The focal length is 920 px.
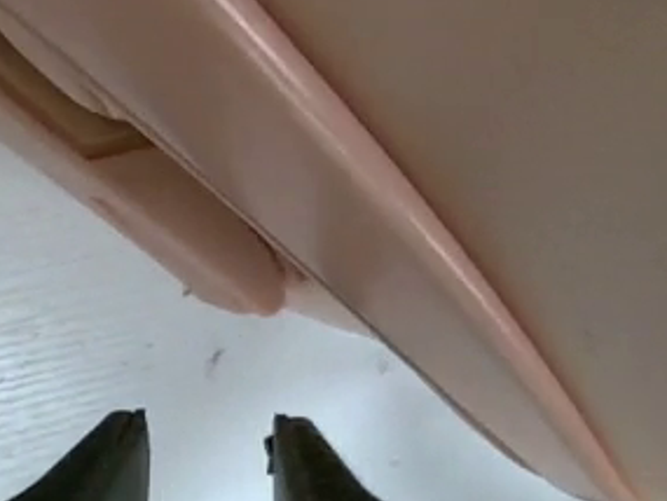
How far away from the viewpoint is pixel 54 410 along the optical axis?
0.780 ft

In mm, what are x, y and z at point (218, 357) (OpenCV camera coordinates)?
(-36, 33, 281)

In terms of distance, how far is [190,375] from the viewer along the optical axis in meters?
0.274

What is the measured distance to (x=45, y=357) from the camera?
0.232m

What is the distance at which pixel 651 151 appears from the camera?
0.095 m

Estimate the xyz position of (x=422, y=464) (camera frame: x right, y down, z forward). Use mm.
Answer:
(37, 90, 383)

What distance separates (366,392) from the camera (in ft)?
1.128

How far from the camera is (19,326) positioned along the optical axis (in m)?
0.225

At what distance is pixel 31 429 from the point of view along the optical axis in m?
0.232

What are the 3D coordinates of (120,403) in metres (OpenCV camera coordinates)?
(-0.061, 0.044, 0.254)

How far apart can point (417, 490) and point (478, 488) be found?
5.1cm

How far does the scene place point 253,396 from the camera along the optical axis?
0.297 meters

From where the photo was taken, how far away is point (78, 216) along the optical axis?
23.3 centimetres
